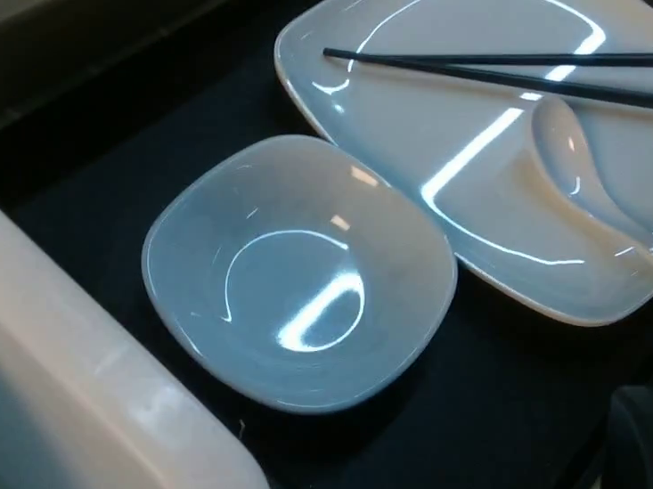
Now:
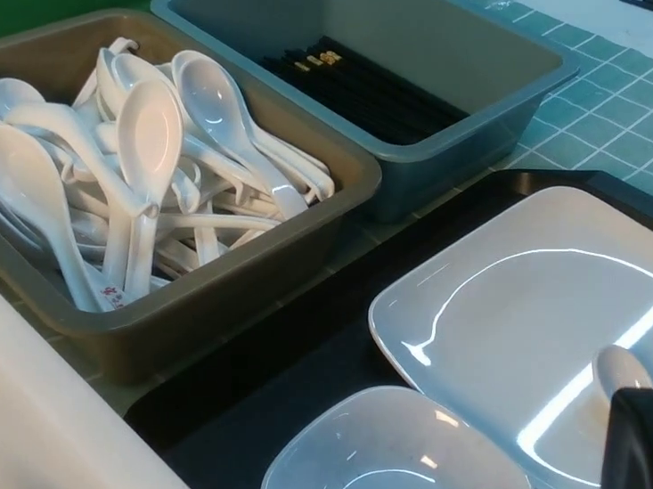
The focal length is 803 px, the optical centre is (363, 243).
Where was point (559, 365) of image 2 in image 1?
[481, 120]
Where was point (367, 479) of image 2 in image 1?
[269, 239]
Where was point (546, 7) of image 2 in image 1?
out of view
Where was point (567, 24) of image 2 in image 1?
out of view
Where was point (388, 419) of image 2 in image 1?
[296, 173]
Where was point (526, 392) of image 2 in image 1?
[449, 148]
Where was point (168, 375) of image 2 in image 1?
[24, 110]
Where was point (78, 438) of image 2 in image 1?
out of view
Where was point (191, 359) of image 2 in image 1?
[53, 92]
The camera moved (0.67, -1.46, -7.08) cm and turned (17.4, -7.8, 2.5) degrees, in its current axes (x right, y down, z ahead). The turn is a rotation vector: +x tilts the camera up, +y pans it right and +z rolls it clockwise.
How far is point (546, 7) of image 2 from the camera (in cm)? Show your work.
Same point in image 1: out of view, so can't triangulate
Estimated depth: about 95.3 cm
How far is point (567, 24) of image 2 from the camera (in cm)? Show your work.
Same point in image 1: out of view, so can't triangulate
Estimated depth: about 91.8 cm
